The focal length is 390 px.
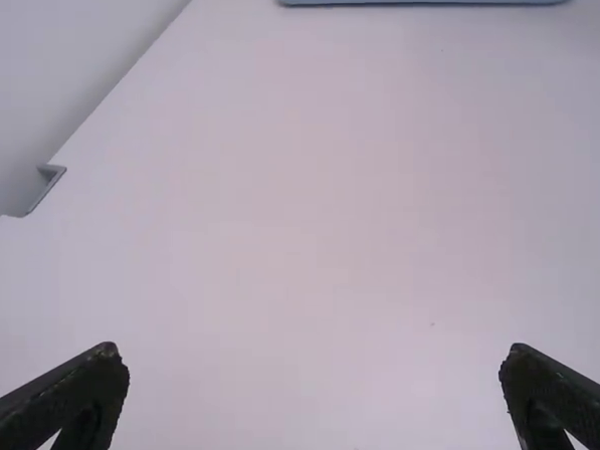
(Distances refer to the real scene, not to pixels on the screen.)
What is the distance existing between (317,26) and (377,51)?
0.100m

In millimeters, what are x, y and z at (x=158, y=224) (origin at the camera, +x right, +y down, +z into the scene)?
(-121, 0, 337)

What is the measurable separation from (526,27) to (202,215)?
0.398 meters

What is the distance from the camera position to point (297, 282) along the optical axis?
11.09 inches

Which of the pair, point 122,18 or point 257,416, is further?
point 122,18

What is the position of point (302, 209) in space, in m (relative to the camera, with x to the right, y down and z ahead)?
(0.002, -0.013, 0.321)

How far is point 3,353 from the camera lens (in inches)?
11.35

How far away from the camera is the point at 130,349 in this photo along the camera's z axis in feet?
0.895

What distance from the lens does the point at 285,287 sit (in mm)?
281

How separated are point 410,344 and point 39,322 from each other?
0.889 feet

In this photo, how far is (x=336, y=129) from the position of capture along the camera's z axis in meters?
0.370

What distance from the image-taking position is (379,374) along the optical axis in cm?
23.6

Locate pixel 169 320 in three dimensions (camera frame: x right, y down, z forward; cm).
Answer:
(-9.3, 6.8, 28.1)

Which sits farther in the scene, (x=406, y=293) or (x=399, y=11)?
(x=399, y=11)

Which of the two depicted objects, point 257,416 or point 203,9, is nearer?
point 257,416

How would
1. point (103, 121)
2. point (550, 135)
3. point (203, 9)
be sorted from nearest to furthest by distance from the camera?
point (550, 135)
point (103, 121)
point (203, 9)

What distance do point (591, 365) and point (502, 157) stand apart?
16.9cm

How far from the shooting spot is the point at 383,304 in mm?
261

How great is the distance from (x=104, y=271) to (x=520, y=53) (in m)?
0.446

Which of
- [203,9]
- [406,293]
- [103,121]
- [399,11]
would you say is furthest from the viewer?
[203,9]

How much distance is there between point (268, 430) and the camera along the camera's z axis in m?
0.228

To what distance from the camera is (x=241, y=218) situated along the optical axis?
0.325m

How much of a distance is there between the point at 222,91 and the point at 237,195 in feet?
0.521
